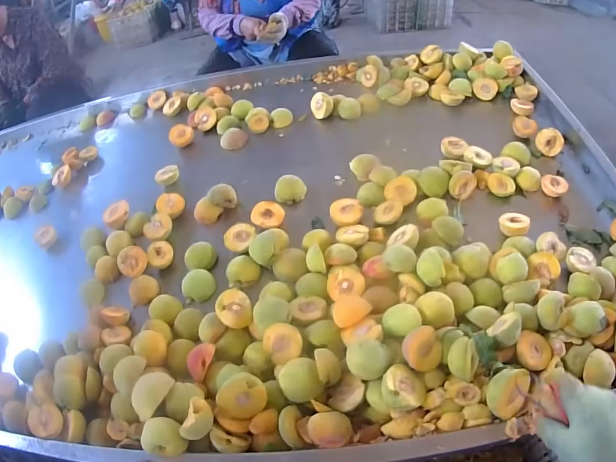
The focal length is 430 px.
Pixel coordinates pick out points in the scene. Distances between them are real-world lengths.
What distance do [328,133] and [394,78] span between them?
246mm

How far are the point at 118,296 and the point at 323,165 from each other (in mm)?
494

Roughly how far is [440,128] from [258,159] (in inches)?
16.93

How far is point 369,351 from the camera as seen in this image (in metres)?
0.494

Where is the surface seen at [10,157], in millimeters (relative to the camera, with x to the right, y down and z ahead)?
(-1094, -255, 1244)

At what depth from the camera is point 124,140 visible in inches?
43.59

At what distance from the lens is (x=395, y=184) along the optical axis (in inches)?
30.42

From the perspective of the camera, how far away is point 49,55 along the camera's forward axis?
1362 mm

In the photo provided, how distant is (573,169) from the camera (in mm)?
799

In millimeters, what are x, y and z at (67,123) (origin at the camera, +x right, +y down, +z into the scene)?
(-842, -360, 1258)

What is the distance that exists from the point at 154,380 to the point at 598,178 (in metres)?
0.898

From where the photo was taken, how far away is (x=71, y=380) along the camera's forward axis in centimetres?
55.4

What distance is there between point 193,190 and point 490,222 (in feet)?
1.988

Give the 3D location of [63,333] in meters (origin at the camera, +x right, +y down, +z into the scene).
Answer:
(-0.438, 0.175, 0.643)

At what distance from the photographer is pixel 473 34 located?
2.369 metres

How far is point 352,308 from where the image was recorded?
0.568m

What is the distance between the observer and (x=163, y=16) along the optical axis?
2949 mm

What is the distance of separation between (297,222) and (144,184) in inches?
15.85
